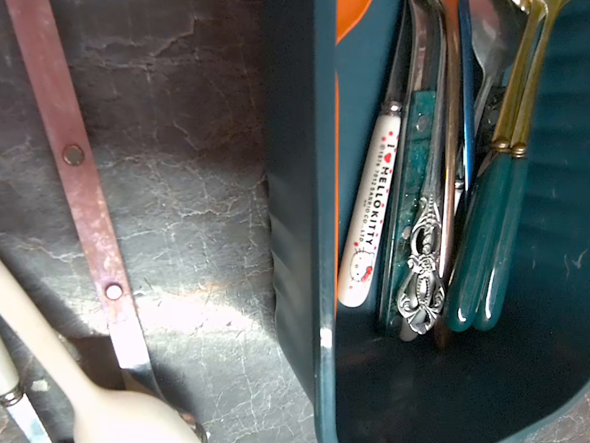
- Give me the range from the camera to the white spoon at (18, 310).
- About 0.121 metres
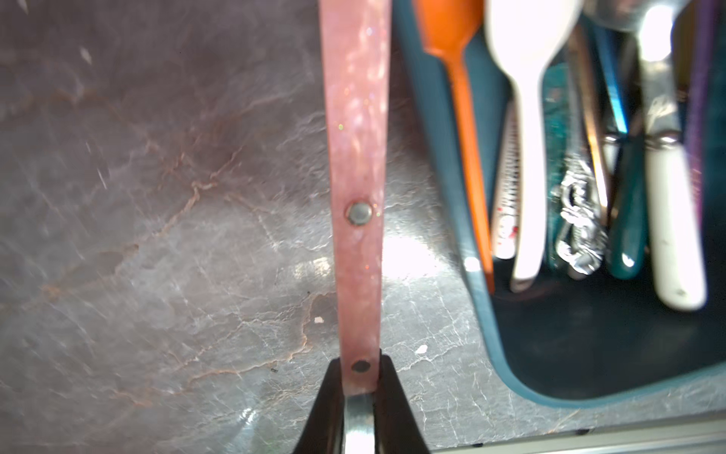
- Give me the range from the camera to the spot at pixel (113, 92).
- About 0.129 metres
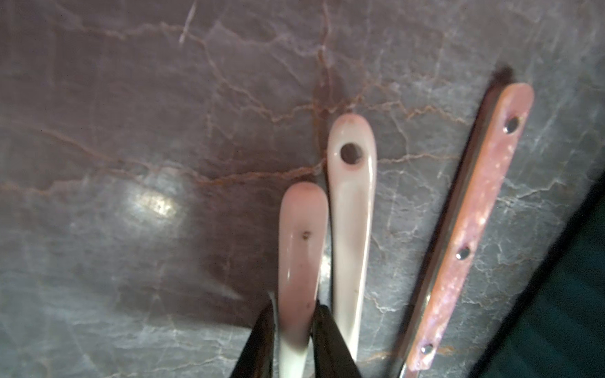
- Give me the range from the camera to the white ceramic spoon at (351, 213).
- About 0.081 metres
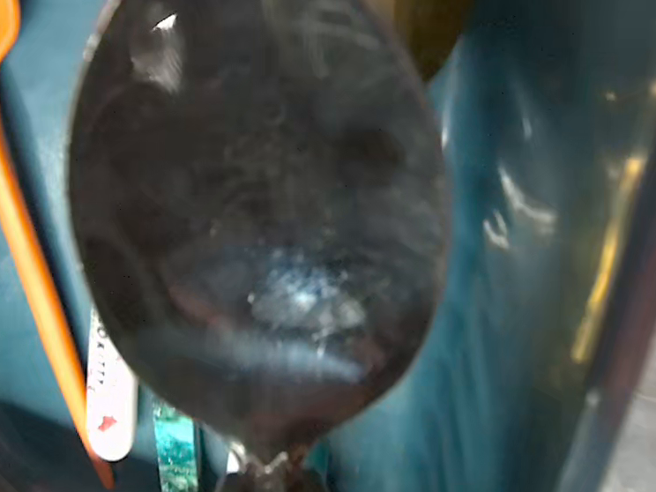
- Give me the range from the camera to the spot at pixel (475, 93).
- About 0.115 metres
